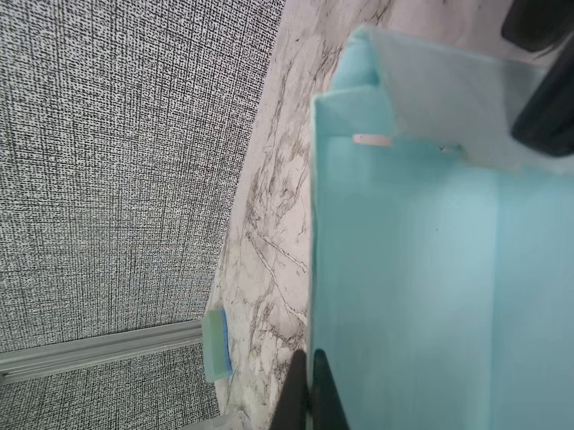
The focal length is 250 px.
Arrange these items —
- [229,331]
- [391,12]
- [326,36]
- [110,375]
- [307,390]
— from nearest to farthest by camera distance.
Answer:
1. [307,390]
2. [391,12]
3. [326,36]
4. [229,331]
5. [110,375]

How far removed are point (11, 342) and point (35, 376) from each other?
7.8 centimetres

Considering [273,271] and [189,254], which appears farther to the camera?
[189,254]

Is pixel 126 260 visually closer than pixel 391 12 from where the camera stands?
No

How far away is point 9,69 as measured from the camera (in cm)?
32.8

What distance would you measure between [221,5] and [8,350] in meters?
0.683

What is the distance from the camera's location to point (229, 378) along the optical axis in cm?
46.4

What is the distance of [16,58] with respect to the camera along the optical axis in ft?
1.068

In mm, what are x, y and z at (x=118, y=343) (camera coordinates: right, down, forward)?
(-373, 269, 592)

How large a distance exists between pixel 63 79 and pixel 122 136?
0.084 metres

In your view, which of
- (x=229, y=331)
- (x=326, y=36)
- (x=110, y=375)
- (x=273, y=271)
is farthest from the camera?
(x=110, y=375)

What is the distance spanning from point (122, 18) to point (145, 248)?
13.88 inches

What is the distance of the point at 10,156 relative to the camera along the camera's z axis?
37.0 centimetres

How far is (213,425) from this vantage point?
0.382 m

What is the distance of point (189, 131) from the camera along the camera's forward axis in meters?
0.437

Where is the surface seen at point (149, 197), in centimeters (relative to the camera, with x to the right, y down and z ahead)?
(-24.2, -2.8, 47.4)

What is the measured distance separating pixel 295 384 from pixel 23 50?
45.3cm

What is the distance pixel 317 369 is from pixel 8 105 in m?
0.470

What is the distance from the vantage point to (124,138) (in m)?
0.409

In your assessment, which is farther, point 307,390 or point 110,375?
point 110,375

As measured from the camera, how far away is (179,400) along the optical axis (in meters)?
0.566

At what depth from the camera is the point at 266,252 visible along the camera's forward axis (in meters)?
0.362

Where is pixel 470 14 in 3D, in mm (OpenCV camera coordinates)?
(109, -112, 145)
